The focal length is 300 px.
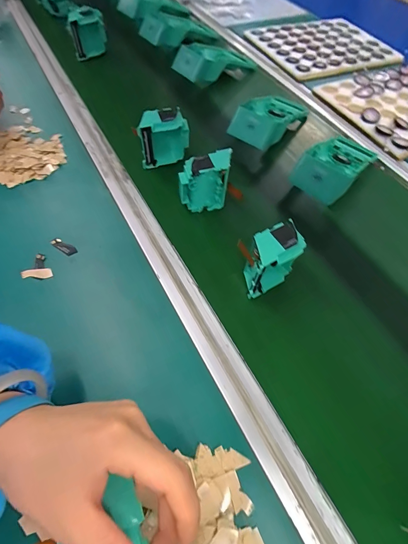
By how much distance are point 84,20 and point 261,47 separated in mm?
404

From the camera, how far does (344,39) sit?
30.41 inches

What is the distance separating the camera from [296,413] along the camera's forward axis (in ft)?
1.447

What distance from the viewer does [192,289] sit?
1.225ft

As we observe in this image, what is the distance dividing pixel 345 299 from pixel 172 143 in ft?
1.161

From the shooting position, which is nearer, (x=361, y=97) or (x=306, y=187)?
(x=306, y=187)

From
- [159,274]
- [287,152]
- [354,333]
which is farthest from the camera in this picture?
[287,152]

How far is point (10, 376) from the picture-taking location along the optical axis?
207 mm

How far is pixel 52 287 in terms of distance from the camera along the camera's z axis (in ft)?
1.229

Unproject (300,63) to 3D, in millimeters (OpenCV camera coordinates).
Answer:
(221, -475, 678)

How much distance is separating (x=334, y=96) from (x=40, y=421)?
2.367ft

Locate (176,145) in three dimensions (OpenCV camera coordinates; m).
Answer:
(-0.044, -0.204, 0.480)

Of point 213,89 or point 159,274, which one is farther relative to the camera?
point 213,89

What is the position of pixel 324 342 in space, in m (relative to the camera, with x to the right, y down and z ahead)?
(0.178, 0.104, 0.439)

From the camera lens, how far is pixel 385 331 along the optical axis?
16.32 inches

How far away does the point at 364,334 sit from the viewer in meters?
0.423

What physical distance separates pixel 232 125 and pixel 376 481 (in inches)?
22.26

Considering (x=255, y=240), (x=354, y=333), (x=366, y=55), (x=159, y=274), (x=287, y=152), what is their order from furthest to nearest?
(x=366, y=55) > (x=287, y=152) > (x=354, y=333) > (x=159, y=274) > (x=255, y=240)

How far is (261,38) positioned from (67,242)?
706 mm

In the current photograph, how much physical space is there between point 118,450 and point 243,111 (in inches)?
19.97

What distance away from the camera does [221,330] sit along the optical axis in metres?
0.346

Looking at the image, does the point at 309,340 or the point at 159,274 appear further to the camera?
the point at 309,340

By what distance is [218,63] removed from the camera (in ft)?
1.980
